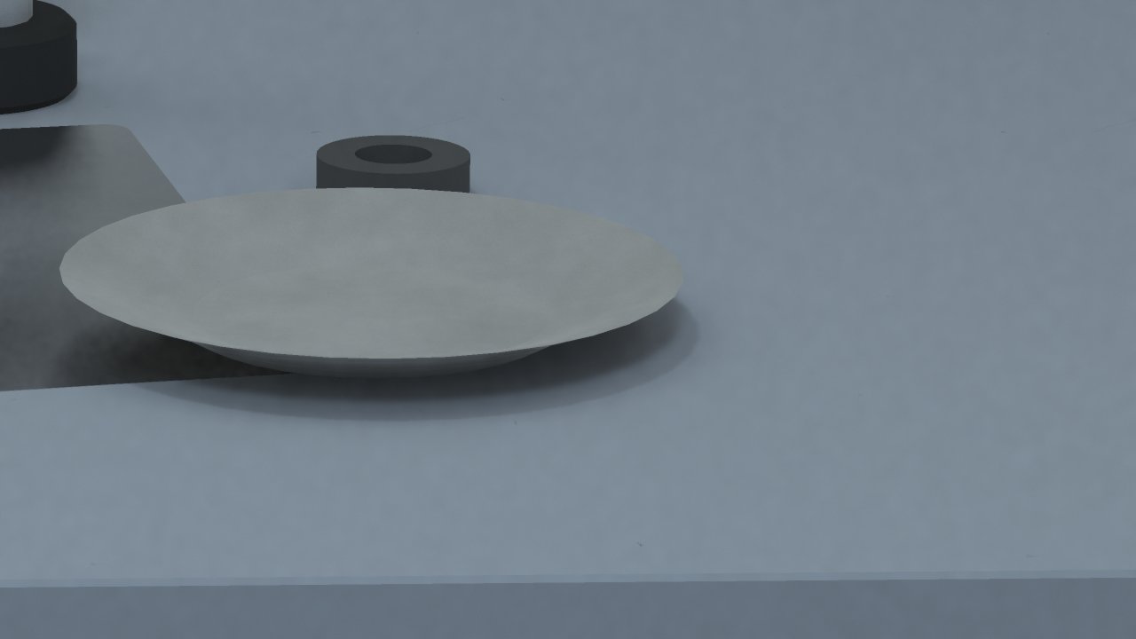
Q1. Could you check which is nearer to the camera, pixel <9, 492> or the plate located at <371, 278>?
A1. Pixel <9, 492>

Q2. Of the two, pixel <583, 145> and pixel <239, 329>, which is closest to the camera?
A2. Pixel <239, 329>

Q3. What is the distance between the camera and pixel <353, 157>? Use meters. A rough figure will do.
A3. Approx. 1.9 metres

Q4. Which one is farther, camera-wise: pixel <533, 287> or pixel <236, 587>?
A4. Pixel <533, 287>

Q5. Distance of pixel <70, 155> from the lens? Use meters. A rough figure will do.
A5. Approx. 2.0 metres

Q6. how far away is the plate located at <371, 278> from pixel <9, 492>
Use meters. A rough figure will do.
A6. Approx. 0.3 metres

